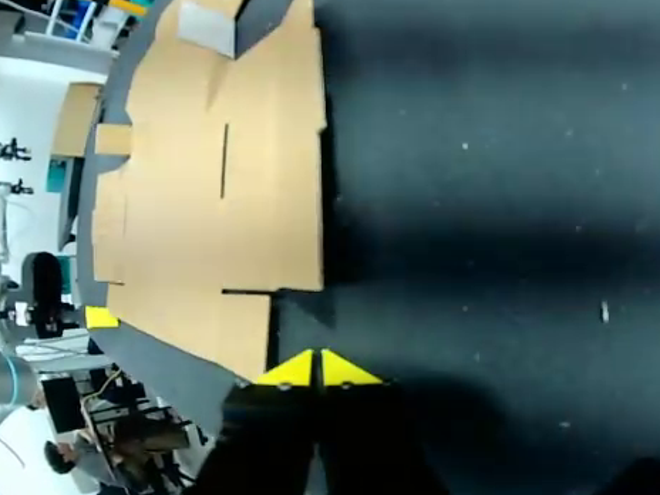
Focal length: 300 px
Depth check: which is nearer the camera, point (226,435) or point (161,7)?
point (226,435)
Say the depth of point (105,202). Give it in centimeters.
28.2
Which lies at a shorter distance from the camera: point (327,326) or point (525,114)?
point (525,114)
